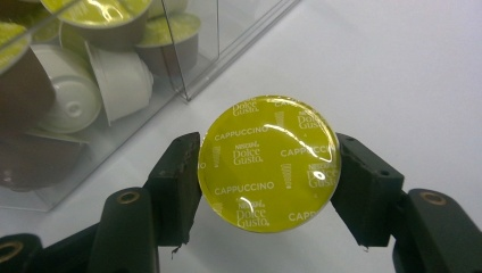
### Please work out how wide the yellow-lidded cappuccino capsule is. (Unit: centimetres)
4.4 centimeters

